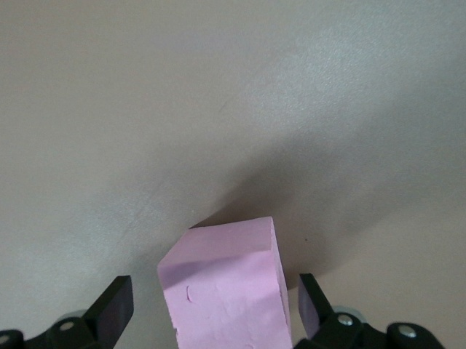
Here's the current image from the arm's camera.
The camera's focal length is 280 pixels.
### Is the pink block @ column 222, row 279 within a radius of 0.01 m around the gripper fingertips? True or false?
False

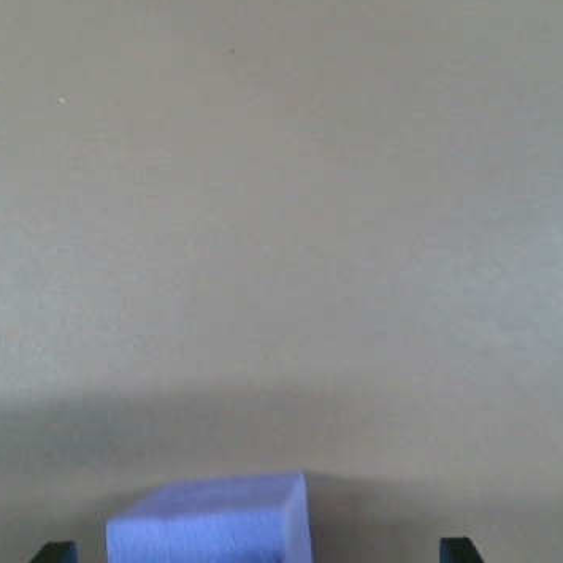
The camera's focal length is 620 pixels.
### Is the light blue block @ column 211, row 555 within a radius of 0.01 m around the gripper fingertips? True or false?
False

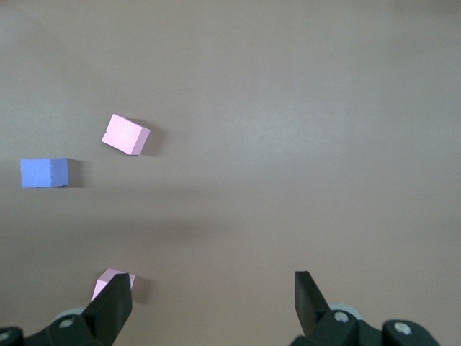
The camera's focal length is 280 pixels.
### Is the pink block @ column 127, row 136 within a radius of 0.8 m around the gripper fingertips? True or false?
True

